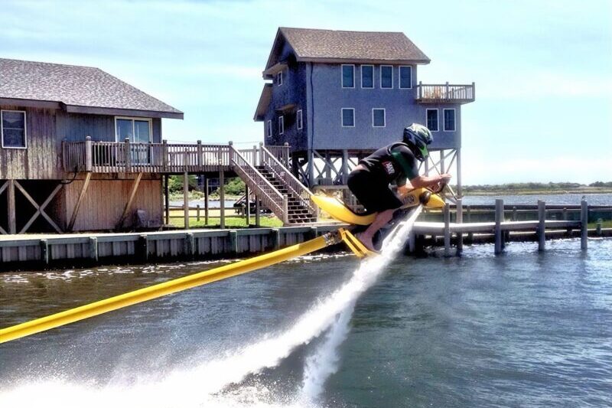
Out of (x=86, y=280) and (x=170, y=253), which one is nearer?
(x=86, y=280)

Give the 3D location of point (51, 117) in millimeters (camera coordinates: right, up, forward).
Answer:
(-10781, 3664, 29422)

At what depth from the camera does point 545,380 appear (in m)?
12.2

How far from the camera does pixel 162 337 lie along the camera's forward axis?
14.8 metres

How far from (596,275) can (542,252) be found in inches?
288

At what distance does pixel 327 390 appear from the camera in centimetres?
1132

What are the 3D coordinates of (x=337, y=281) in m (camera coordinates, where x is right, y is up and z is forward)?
(1.07, -2.60, 23.34)

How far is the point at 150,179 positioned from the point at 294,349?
67.3 feet

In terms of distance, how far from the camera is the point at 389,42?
147ft

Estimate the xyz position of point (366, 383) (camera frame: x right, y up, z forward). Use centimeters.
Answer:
(103, -306, 1188)

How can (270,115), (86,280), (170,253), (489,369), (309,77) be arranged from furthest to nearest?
(270,115) → (309,77) → (170,253) → (86,280) → (489,369)

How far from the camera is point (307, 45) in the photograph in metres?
42.4

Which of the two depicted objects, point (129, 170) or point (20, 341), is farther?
point (129, 170)

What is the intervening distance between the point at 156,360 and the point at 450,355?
18.7 feet

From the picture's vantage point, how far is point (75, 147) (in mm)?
29344

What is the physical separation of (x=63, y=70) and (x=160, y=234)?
11.5 meters

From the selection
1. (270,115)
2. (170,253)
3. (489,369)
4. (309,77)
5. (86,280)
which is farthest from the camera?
(270,115)

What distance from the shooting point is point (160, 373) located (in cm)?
1155

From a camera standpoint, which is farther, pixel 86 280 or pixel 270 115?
pixel 270 115

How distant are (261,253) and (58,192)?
941cm

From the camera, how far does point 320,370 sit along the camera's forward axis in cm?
1277

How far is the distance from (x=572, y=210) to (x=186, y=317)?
31521mm

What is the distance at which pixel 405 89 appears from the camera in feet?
142
